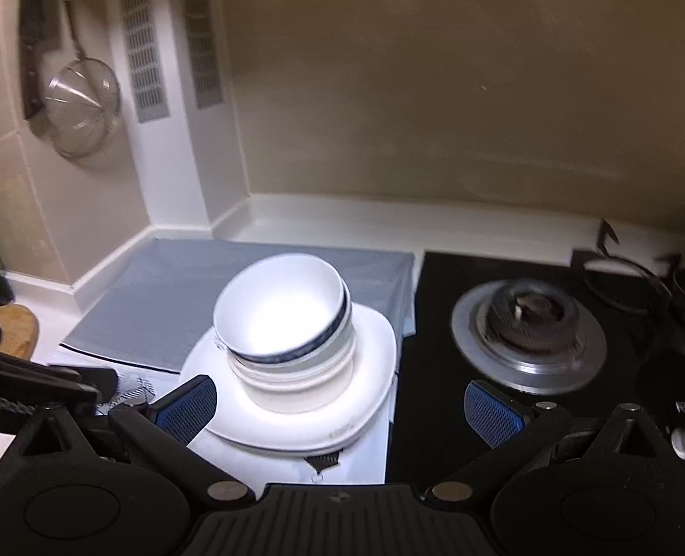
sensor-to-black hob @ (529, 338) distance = 37.8 cm
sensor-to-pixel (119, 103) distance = 50.5 cm
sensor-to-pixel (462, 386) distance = 37.3 cm
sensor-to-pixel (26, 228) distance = 47.7 cm
